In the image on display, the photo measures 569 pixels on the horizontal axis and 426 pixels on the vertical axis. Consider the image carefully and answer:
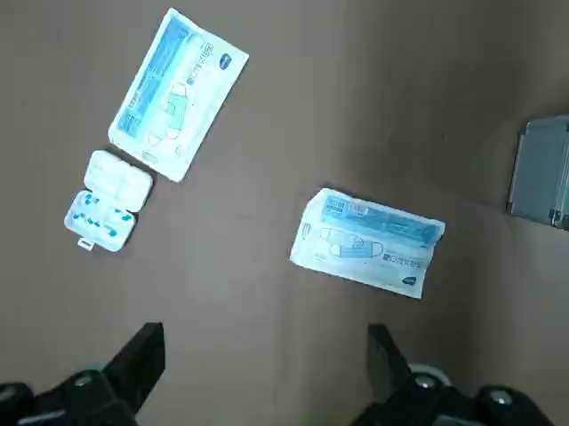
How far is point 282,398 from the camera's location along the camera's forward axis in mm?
670

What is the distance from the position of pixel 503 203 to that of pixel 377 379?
1.933ft

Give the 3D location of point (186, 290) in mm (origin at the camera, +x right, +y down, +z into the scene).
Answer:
(-185, 135, 639)

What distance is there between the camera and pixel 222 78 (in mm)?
569

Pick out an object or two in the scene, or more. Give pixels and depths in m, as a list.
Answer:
- blue-white mask pack (368,241): 0.597 m

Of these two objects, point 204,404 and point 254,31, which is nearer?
point 254,31

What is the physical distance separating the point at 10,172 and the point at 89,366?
393mm

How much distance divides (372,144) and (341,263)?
212 mm

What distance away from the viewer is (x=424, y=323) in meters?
0.635

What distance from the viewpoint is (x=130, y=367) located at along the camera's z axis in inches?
4.37

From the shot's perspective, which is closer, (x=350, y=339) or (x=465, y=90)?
(x=465, y=90)

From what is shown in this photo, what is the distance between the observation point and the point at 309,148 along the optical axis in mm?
589

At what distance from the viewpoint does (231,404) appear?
0.676 meters

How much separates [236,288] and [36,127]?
452mm

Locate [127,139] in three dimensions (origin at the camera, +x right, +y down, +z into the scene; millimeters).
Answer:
(-271, -134, 588)

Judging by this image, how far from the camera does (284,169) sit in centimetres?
59.6

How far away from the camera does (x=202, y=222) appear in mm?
617
